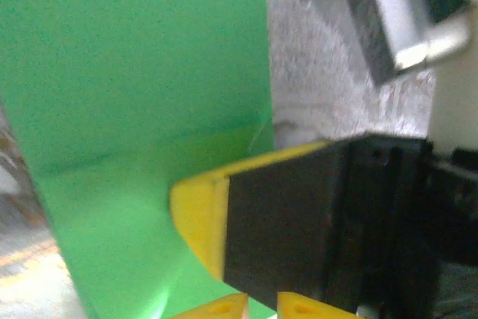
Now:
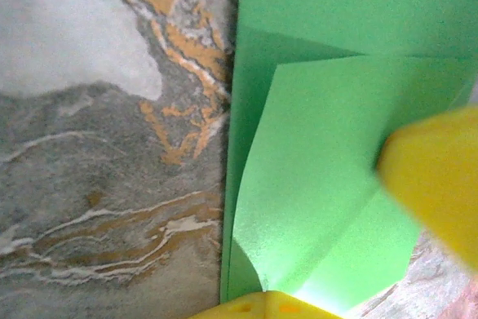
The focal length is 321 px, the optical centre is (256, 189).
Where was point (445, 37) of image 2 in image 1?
[235, 115]
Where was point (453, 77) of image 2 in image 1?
[255, 136]
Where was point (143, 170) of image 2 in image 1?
[14, 229]
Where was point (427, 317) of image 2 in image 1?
hidden
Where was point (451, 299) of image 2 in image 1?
hidden
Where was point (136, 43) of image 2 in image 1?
out of view
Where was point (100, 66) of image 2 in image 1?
out of view
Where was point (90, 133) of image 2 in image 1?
out of view
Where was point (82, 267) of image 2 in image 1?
out of view
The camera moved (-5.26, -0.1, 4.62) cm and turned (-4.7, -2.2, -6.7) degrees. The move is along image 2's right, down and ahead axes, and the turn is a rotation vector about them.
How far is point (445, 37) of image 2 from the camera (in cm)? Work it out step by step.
In image 1: (235, 115)
Lens distortion: small
Without the rotation = (235, 115) rotated by (4.7, 2.2, 6.7) degrees = (258, 86)
Parallax in x = 258 - 445 = -187 px
Pixels from centre = 258 - 256 = 2 px
Depth = (focal length · move right - pixels from centre · move ahead) / parallax = (321 · (-5.26) - 2 · 4.62) / (-187) = (-1688.46 - 9.24) / (-187) = -1697.7 / (-187) = 9.1 cm
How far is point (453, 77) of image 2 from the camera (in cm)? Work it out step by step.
In image 1: (255, 136)
Lens distortion: small
Without the rotation = (255, 136) rotated by (4.7, 2.2, 6.7) degrees = (275, 109)
Parallax in x = 275 - 453 = -178 px
Pixels from centre = 275 - 256 = 19 px
Depth = (focal length · move right - pixels from centre · move ahead) / parallax = (321 · (-5.26) - 19 · 4.62) / (-178) = (-1688.46 - 87.78) / (-178) = -1776.24 / (-178) = 10.0 cm
